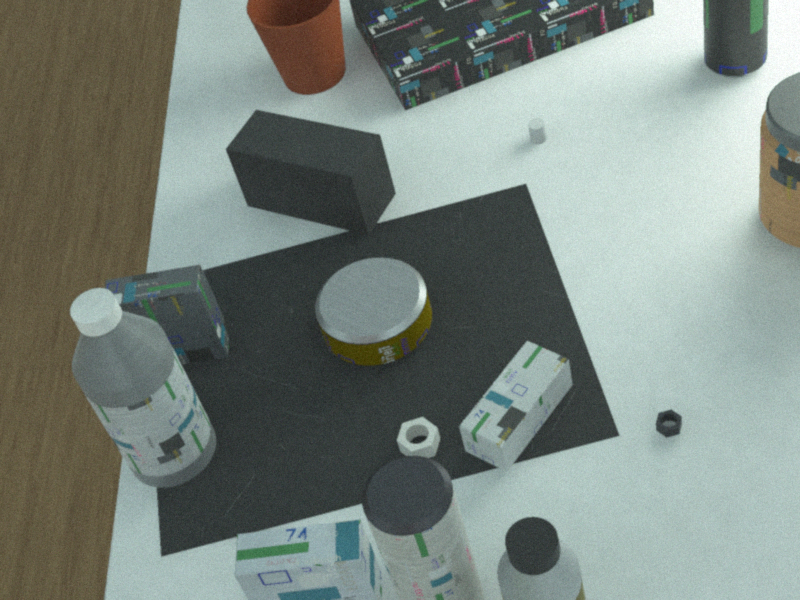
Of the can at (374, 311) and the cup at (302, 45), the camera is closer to the can.
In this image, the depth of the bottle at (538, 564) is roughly seventy-two centimetres.
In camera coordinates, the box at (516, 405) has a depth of ninety centimetres.
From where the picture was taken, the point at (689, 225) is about one hundred two centimetres away.
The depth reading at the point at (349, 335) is ninety-six centimetres.
